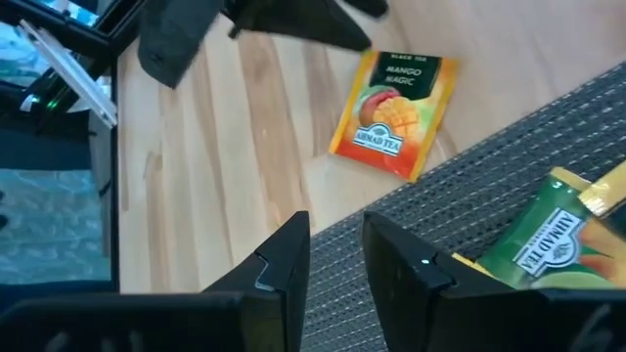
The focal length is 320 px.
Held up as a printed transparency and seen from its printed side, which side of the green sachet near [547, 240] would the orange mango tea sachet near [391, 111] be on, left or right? Left
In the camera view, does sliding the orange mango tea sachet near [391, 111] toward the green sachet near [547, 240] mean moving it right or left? Right
